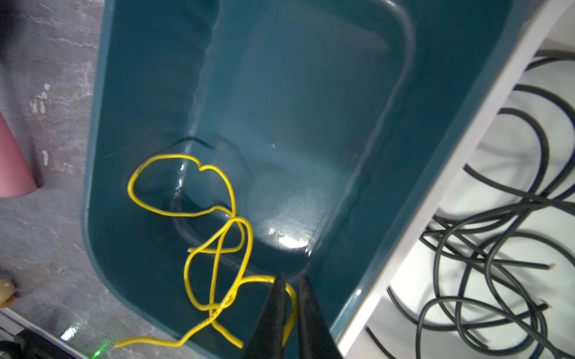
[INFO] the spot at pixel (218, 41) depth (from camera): 15 cm.
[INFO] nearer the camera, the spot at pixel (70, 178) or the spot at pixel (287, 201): The spot at pixel (287, 201).
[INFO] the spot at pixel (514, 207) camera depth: 12 cm.
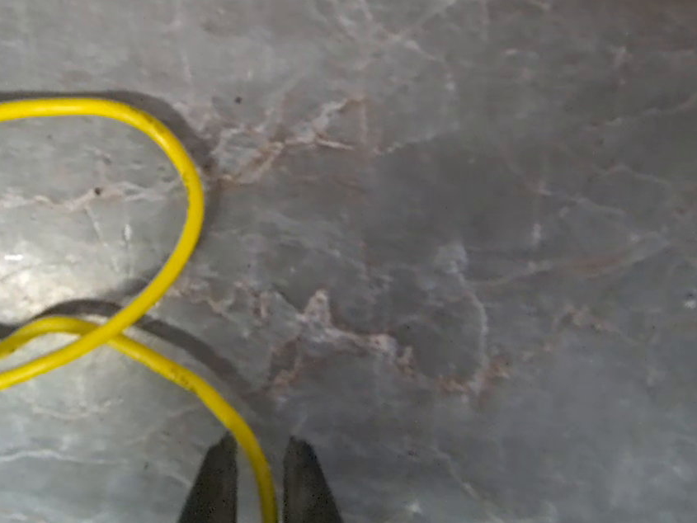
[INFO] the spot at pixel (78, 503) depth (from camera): 11 cm.
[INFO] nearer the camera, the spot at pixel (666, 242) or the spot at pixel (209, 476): The spot at pixel (209, 476).
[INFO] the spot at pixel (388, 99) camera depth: 9 cm.
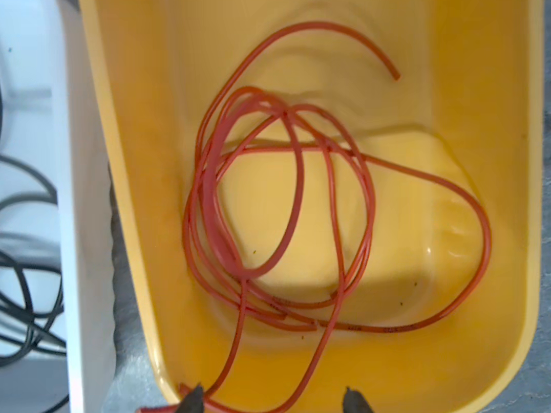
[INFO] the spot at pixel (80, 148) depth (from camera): 13 cm.
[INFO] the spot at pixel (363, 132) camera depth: 19 cm.
